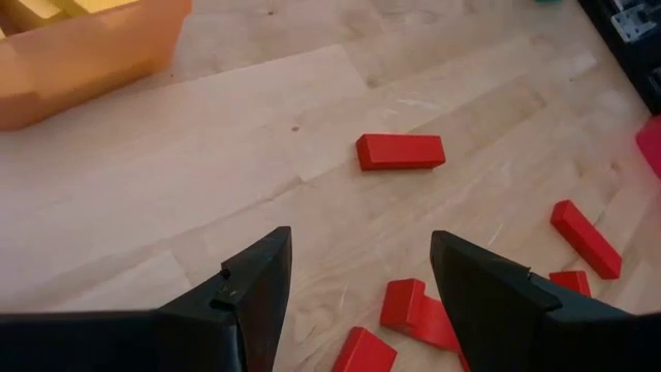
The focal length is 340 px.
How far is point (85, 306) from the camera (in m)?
0.162
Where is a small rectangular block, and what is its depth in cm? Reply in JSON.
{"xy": [368, 354], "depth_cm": 20.2}
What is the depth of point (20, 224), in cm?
16.1
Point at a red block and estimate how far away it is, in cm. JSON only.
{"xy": [574, 227], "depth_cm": 33.5}
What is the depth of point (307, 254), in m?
0.219
